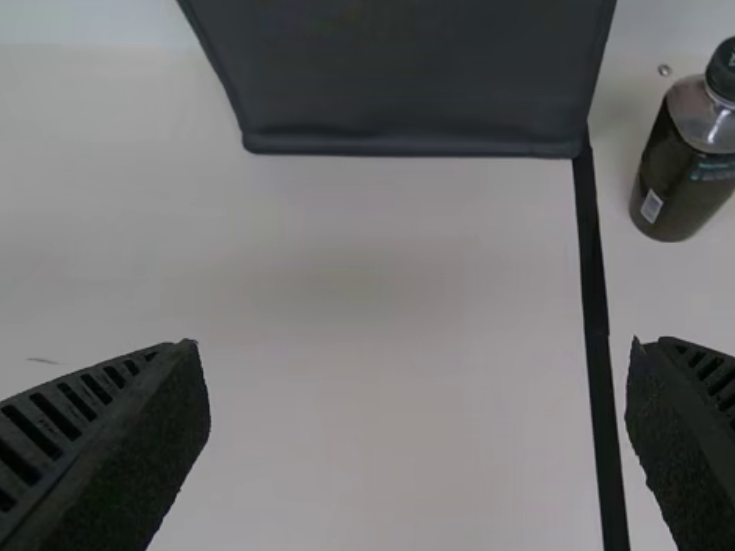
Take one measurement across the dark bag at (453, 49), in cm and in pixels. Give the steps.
Real size ≈ 29.2 cm
Edge pixels: (205, 49), (602, 49)
Size in pixels = 602 − 205 = 397 px
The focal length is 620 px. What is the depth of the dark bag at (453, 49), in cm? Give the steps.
Depth = focal length × real size / size in pixels = 620 × 29.2 / 397 = 45.6 cm
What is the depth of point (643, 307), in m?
0.483
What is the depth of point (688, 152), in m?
0.404
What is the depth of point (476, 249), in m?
0.505
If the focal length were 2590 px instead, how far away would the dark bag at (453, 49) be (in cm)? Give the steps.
Depth = focal length × real size / size in pixels = 2590 × 29.2 / 397 = 190.5 cm
